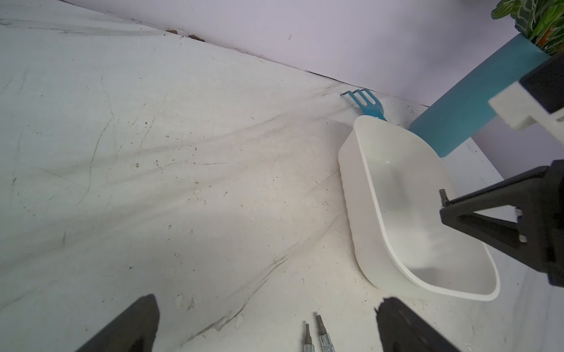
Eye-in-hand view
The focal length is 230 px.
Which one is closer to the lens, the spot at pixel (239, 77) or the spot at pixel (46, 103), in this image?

the spot at pixel (46, 103)

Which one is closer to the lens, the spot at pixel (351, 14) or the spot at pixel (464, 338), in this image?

the spot at pixel (464, 338)

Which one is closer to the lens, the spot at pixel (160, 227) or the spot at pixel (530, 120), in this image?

the spot at pixel (530, 120)

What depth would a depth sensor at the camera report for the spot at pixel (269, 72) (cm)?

45.9 cm

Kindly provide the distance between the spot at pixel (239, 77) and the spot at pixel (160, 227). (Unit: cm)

28.9 cm

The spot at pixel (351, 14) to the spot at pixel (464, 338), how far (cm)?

50.5 cm

